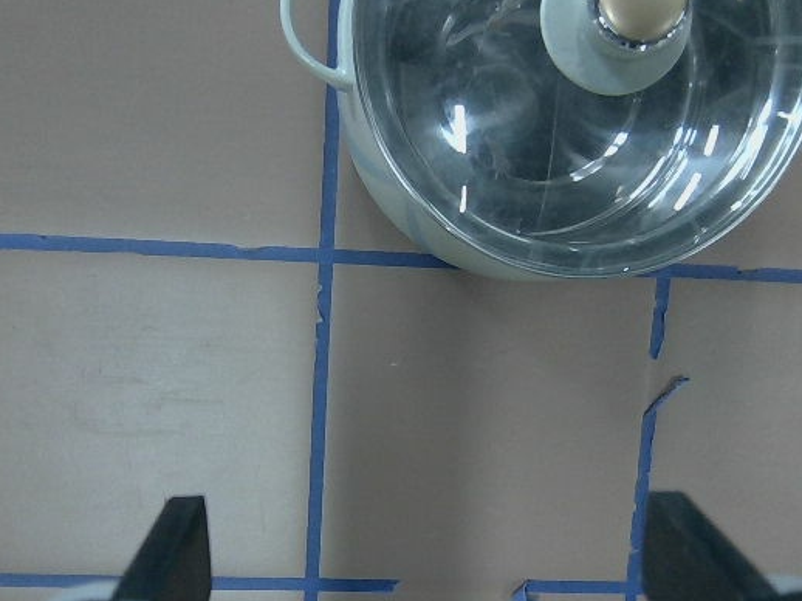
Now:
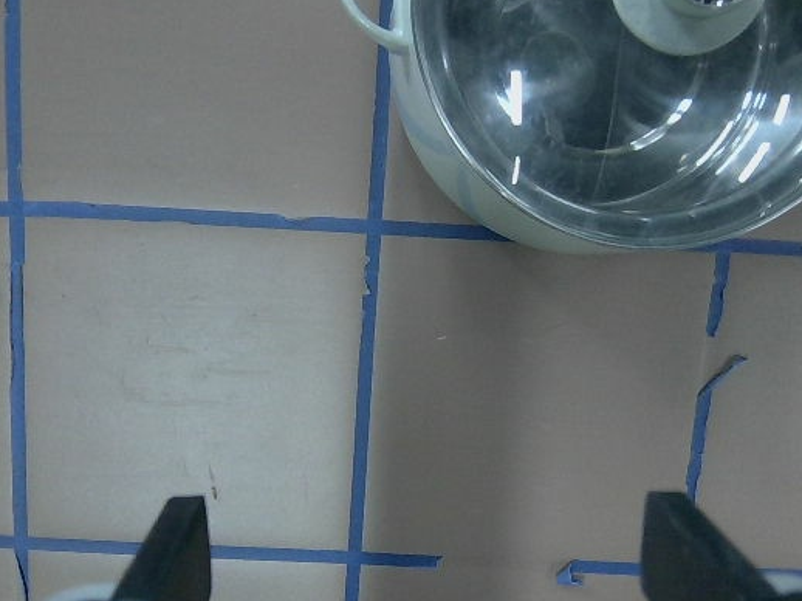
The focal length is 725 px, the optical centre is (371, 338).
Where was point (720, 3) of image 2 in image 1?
[644, 48]
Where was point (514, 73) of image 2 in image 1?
[458, 107]
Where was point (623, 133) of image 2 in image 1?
[563, 165]
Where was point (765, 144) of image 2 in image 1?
[697, 176]
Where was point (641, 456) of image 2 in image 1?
[591, 476]
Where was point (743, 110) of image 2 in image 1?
[675, 145]
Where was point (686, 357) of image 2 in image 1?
[631, 378]
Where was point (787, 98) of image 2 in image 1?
[715, 132]
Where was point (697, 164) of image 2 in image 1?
[633, 196]
